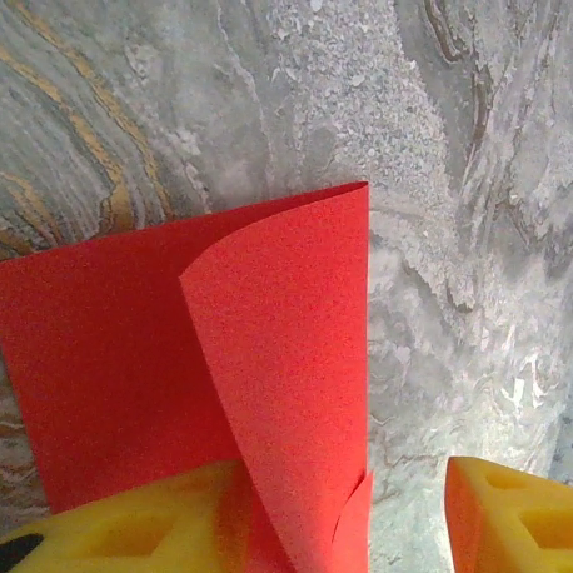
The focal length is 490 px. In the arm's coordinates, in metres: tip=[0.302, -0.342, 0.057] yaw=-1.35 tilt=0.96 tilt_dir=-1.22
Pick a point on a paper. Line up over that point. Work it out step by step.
Paper: at (283, 350)
Where the gripper would land: (237, 433)
Error right in the image ≈ 0.019 m
Error up in the image ≈ 0.013 m
Image right, in the arm's axes = (cos(yaw), sin(yaw)) = (cos(-1.35), sin(-1.35)) = (0.219, -0.976)
Image up, in the arm's axes = (-sin(yaw), cos(yaw)) = (0.976, 0.219)
Move = error right × image right + error up × image up = 0.019 × (0.219, -0.976) + 0.013 × (0.976, 0.219) = (0.017, -0.016) m
Target = tip + move = (0.302, -0.342) + (0.017, -0.016) = (0.319, -0.358) m
Length of the move = √(0.017² + (-0.016)²) = 0.023 m
Lined up to begin with (within 0.02 m)? 0.023 ≥ 0.02, so no
